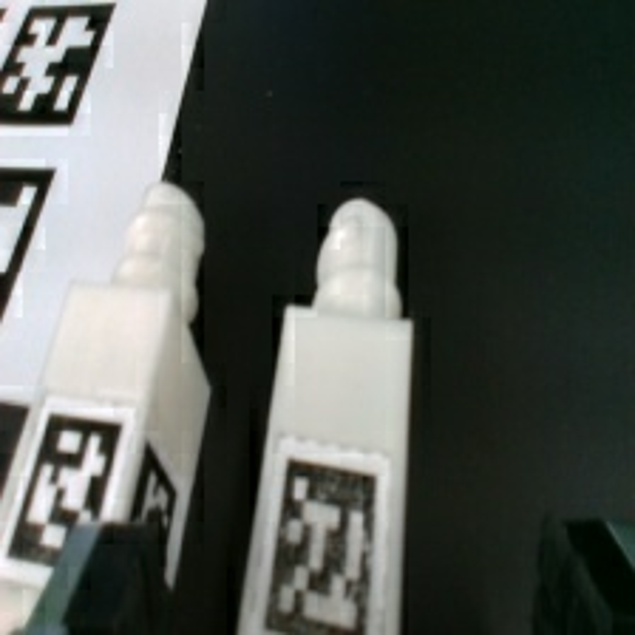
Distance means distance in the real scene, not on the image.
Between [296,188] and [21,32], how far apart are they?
0.491ft

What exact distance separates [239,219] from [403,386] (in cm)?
8.2

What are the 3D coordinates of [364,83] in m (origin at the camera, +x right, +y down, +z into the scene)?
(0.016, -0.050, 0.175)

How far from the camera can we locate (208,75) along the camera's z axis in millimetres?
187

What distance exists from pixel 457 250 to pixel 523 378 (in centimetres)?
3.0

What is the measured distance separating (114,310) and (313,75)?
98 millimetres

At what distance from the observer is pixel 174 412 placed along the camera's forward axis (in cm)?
11.5

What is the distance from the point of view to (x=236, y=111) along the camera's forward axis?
0.178 m

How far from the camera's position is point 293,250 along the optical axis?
15.2cm

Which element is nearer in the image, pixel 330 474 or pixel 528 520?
pixel 330 474

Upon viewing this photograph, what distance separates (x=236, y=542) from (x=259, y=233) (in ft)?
0.200

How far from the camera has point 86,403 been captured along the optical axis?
105 mm

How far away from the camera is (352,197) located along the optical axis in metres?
0.156

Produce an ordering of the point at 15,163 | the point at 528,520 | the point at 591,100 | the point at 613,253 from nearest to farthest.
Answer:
the point at 528,520 → the point at 613,253 → the point at 591,100 → the point at 15,163

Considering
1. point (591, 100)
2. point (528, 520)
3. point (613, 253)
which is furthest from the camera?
point (591, 100)

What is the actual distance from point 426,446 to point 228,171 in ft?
0.303

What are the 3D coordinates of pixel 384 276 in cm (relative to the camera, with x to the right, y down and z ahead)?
(1.6, -0.5, 11.5)

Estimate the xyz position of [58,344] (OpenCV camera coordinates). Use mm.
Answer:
(-66, 4, 112)

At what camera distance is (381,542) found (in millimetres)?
87

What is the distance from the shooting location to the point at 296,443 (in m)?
0.096

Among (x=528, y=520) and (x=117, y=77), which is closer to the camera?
(x=528, y=520)

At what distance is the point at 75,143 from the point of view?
18.2 cm

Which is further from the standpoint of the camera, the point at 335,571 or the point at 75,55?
the point at 75,55
